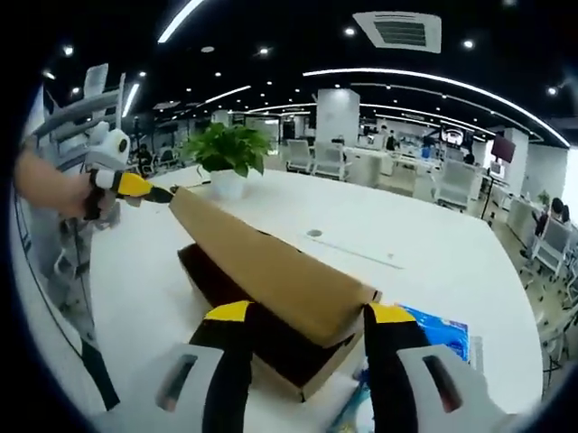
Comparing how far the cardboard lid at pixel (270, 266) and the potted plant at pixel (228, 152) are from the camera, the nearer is the cardboard lid.
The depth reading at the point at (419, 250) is 44.8 centimetres.
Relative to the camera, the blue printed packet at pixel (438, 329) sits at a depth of 16.9 centimetres.
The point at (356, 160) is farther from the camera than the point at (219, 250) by 280.3 centimetres.
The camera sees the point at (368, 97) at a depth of 507.0 centimetres.
